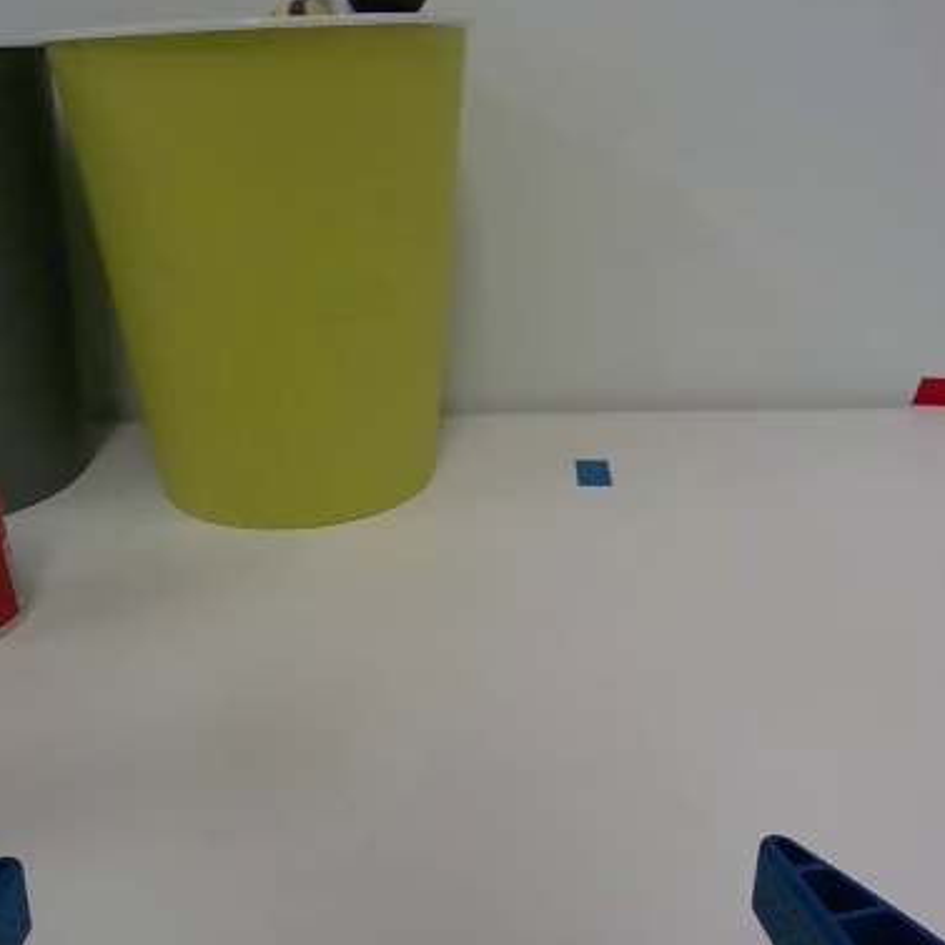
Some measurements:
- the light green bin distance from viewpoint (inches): 17
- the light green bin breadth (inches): 7
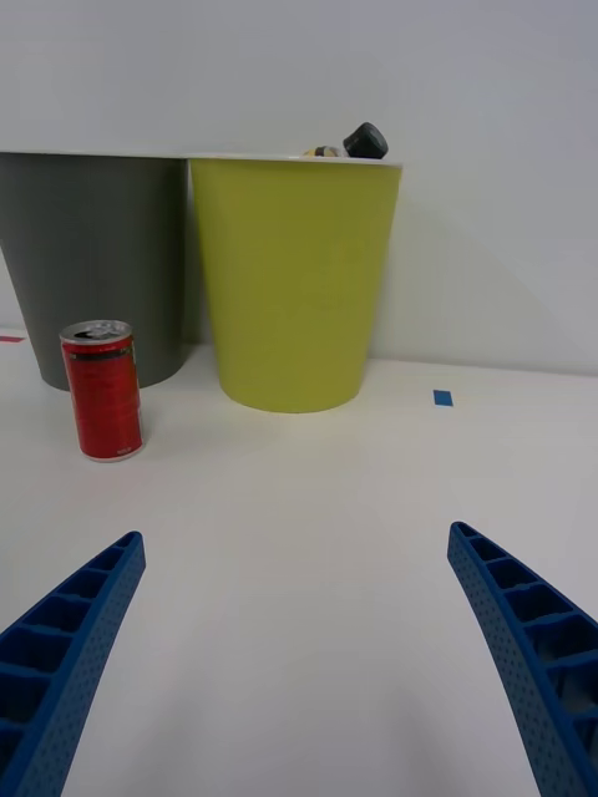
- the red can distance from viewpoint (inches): 14
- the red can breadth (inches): 2
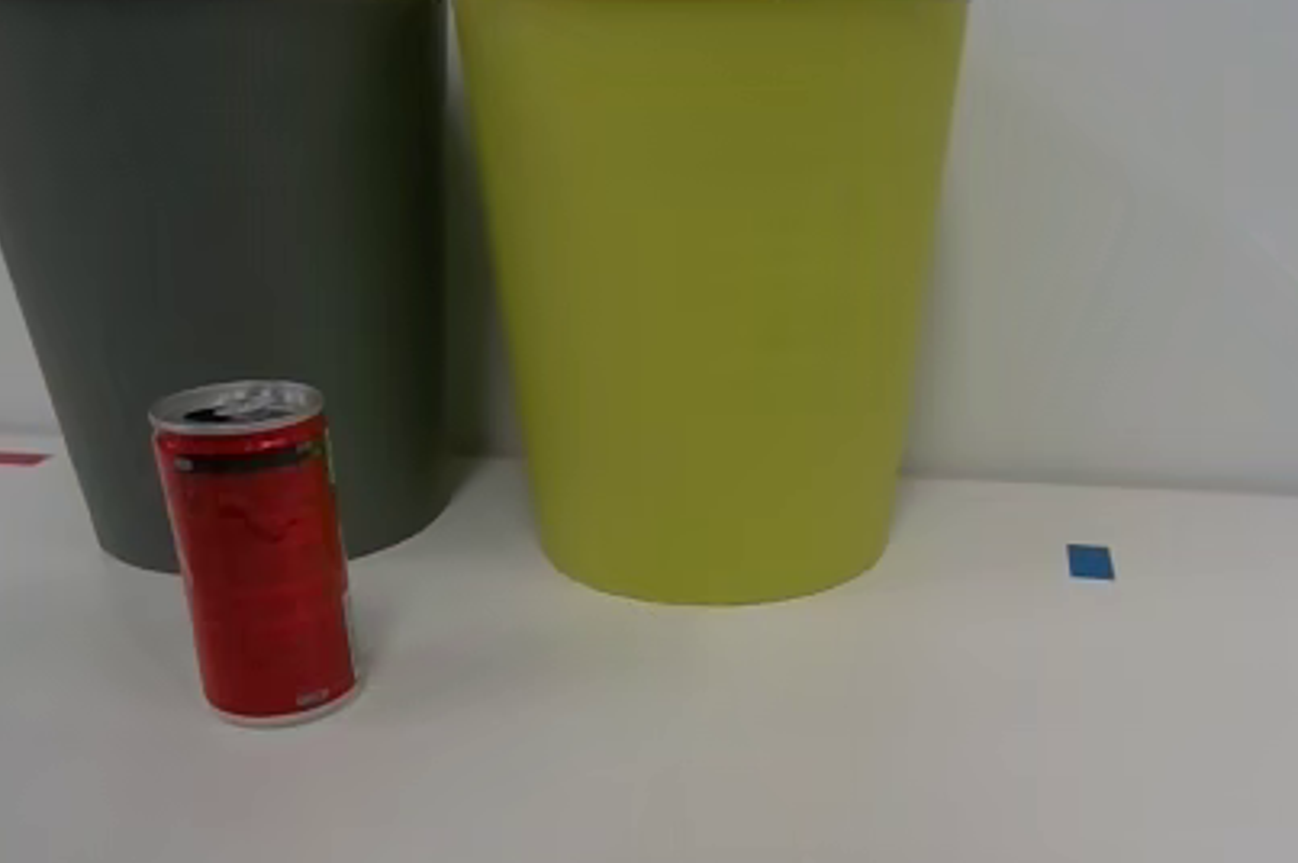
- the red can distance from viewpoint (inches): 15
